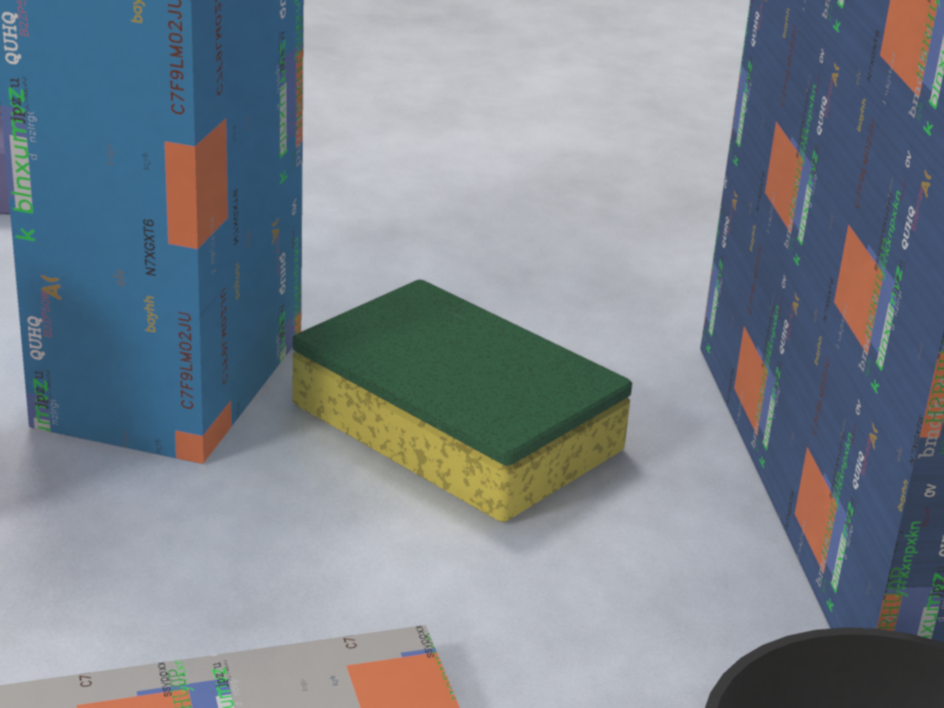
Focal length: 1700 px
- Give me the depth of the sponge at pixel (461, 396). I need it in metres. No need to be exact.
- approximately 0.57 m
- What's the as-the-crow-flies distance from pixel (637, 109) to pixel (770, 46) in metres? No need to be exact.
- approximately 0.31 m
- What's the distance from my viewpoint to pixel (335, 706) in metres? No need to be exact.
- approximately 0.46 m
- How far does pixel (770, 46) lie from the point of view of this shot in metres? No need to be exact.
- approximately 0.57 m
- Pixel (318, 318) is it farther from camera than pixel (781, 162)?
- yes
- How far does pixel (781, 162) sit from the sponge at pixel (461, 396) in metres? No need to be exact.
- approximately 0.13 m
